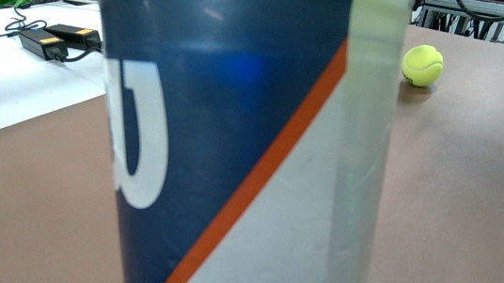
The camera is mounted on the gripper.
<question>How broad is the tennis ball? Tell me briefly.</question>
<answer>About 65 millimetres.</answer>
<question>How distant is the tennis ball @ (x=422, y=62) from the can @ (x=253, y=74)? Answer in a sentence.</question>
<answer>I get 619 millimetres.</answer>
